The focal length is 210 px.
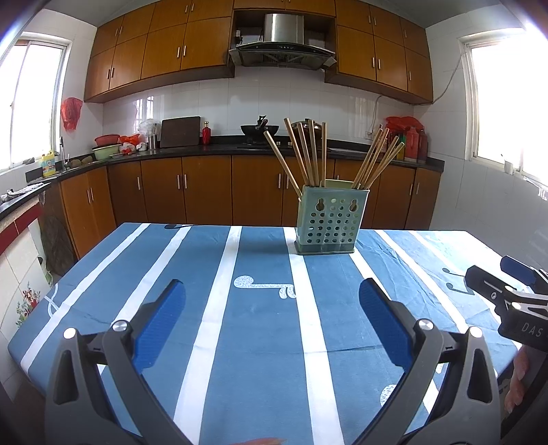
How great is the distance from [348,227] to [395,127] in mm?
1968

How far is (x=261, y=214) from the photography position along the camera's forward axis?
1.59m

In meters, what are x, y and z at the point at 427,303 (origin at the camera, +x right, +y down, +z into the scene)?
(0.264, 0.137, 0.271)

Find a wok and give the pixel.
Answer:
[260,129]

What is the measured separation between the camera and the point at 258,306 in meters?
0.28

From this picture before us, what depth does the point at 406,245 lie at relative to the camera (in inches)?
18.30

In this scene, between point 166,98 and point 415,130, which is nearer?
point 415,130

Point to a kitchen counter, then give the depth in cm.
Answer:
[219, 148], 148.3 cm

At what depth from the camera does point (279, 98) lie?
1743 mm

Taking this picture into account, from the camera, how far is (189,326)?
0.24 metres

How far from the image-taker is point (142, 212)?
1525 mm

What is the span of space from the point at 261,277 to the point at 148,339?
0.29m

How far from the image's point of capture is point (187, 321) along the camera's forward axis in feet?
0.80

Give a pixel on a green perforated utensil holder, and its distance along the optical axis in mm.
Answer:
[329, 220], 397 mm

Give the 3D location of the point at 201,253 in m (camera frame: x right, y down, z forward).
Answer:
(-0.145, 0.060, 0.402)

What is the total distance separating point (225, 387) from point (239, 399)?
20mm

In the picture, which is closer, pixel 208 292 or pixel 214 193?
pixel 208 292

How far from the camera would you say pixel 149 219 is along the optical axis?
1.55 m

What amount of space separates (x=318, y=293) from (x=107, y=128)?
271.4 centimetres
